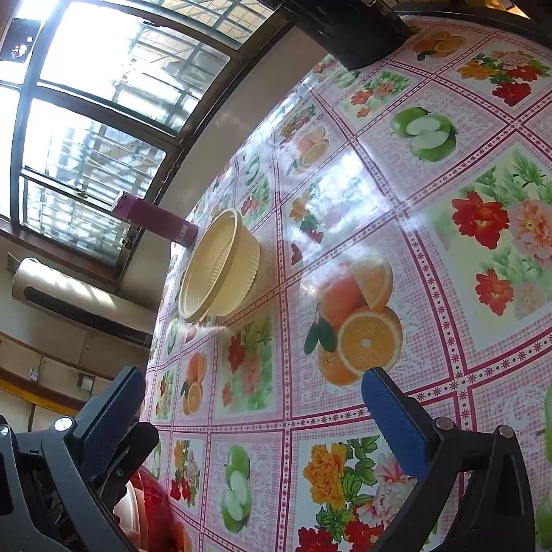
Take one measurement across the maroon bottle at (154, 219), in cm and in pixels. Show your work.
True size ≈ 6.1 cm
Opposite edges: (149, 231), (160, 207)
Size in pixels = √((160 − 149)² + (231 − 207)²) = 26 px
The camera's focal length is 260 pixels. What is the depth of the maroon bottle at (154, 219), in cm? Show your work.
Distance from the camera = focal length × true size ÷ size in pixels = 260 × 6.1 ÷ 26 = 61.0 cm
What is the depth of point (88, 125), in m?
1.07
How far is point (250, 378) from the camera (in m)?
0.23
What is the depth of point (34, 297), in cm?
146.9
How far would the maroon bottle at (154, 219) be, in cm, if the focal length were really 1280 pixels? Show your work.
Distance from the camera = focal length × true size ÷ size in pixels = 1280 × 6.1 ÷ 26 = 300.3 cm
